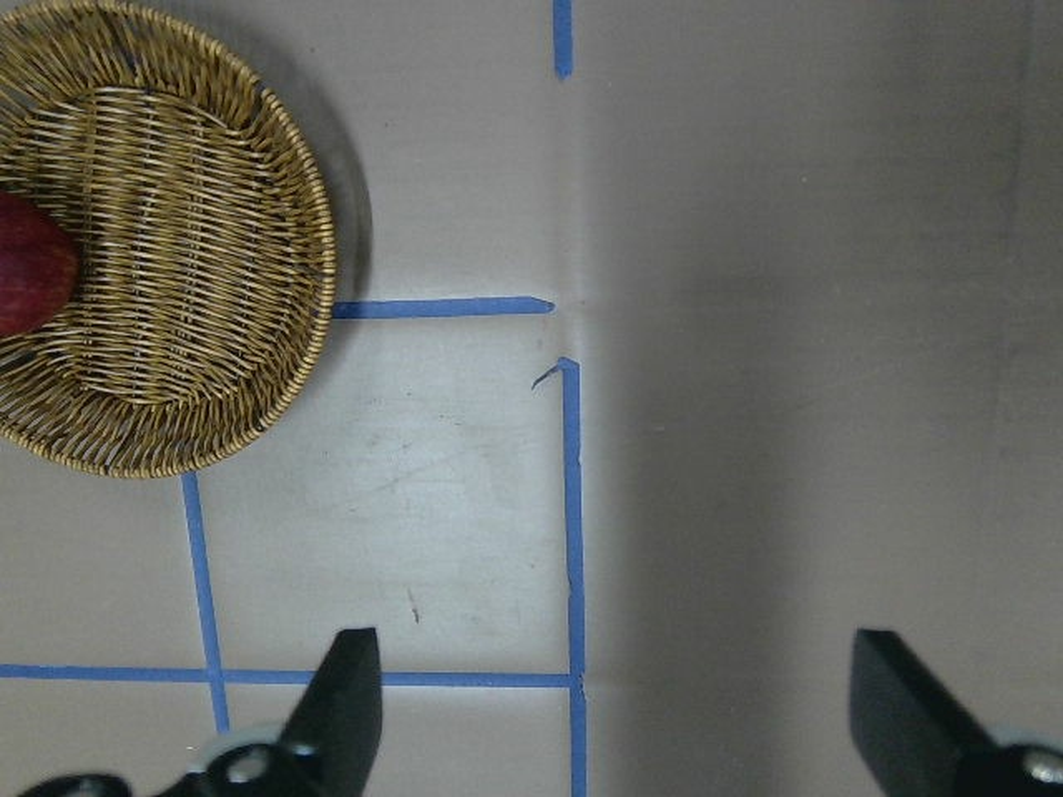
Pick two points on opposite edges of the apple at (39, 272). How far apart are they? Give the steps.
True size ≈ 6.2 cm
Edge pixels: (39, 208), (39, 326)
Size in the image = 326 - 208 = 118 px
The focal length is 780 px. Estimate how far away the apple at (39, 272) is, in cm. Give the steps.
Distance = focal length × true size / size in the image = 780 × 6.2 / 118 = 41.0 cm
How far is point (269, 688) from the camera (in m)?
0.502
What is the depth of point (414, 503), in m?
0.465
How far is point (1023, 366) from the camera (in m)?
0.418
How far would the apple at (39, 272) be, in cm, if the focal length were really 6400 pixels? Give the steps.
Distance = focal length × true size / size in the image = 6400 × 6.2 / 118 = 336.3 cm
